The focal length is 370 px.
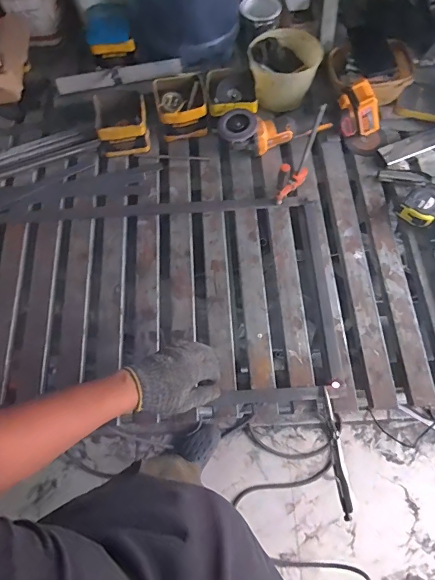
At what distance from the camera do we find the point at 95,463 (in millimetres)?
1435

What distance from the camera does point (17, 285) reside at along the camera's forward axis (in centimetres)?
81.5

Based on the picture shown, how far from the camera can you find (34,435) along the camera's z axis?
461 millimetres

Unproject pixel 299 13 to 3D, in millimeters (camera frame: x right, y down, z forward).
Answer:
(223, -751, 1018)

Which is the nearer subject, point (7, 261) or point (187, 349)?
point (187, 349)

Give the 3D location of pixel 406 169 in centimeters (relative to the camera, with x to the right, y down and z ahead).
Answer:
(44.5, -28.4, 88.4)

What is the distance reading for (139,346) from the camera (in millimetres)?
751

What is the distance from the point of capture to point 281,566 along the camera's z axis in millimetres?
1301

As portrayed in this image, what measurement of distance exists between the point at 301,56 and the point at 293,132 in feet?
0.649

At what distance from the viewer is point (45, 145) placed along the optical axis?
0.927 meters

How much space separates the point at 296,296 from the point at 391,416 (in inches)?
38.80

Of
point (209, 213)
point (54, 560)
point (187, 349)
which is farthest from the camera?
point (209, 213)

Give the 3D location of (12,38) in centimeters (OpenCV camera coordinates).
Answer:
(-50.3, -61.7, 92.0)

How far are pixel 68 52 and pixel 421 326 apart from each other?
114.2 centimetres

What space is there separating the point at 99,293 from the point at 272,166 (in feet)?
1.662

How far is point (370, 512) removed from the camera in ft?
4.518

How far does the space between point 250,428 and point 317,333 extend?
85.4cm

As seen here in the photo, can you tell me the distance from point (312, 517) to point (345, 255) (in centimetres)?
105.5

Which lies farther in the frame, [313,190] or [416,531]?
[416,531]

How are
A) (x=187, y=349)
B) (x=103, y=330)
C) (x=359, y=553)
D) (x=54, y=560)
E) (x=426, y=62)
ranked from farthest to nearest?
1. (x=359, y=553)
2. (x=426, y=62)
3. (x=103, y=330)
4. (x=187, y=349)
5. (x=54, y=560)

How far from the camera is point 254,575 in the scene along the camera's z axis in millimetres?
408

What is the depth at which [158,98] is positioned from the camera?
90.8 centimetres

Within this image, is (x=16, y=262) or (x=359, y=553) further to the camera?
(x=359, y=553)
